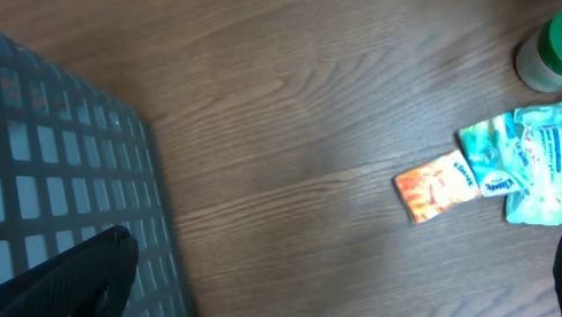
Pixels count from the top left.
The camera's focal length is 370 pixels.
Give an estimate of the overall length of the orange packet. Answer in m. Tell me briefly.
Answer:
Judging from the image, the orange packet is about 0.073 meters long.
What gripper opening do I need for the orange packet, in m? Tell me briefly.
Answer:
The orange packet measures 0.048 meters across.
